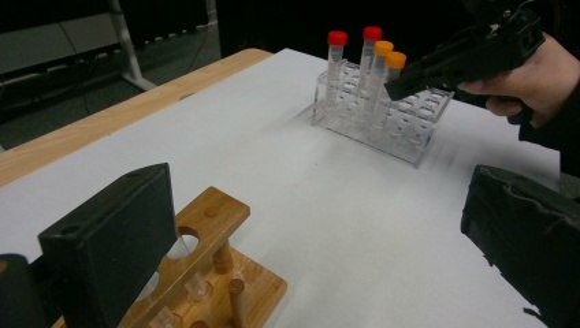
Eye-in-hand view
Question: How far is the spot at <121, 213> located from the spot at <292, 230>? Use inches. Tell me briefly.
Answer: It comes to 9.1 inches.

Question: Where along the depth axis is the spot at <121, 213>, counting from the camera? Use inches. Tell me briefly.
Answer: Somewhere near 2.6 inches.

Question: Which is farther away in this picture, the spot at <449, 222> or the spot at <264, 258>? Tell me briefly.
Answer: The spot at <449, 222>, by depth.

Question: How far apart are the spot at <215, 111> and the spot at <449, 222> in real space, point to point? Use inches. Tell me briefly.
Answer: Straight line: 13.2 inches.

